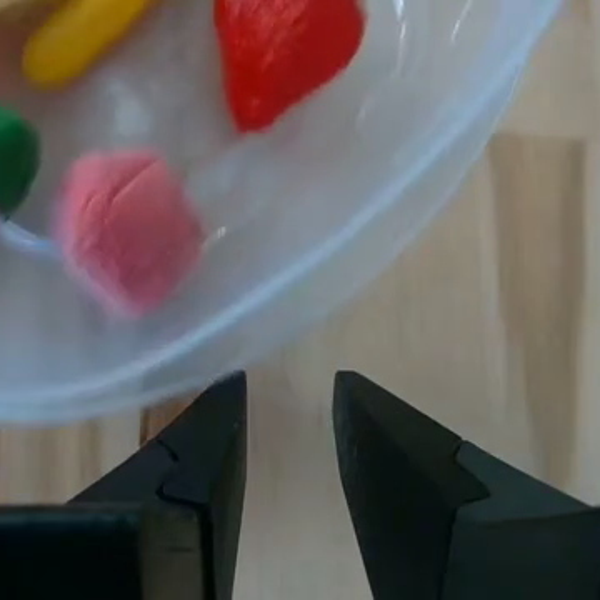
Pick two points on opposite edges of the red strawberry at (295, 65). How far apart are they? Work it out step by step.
True size ≈ 2.9 cm
Opposite edges: (224, 65), (345, 65)
Size in pixels = 345 − 224 = 121 px
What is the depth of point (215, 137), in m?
0.135
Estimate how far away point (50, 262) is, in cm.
12.3
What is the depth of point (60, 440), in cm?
12.0
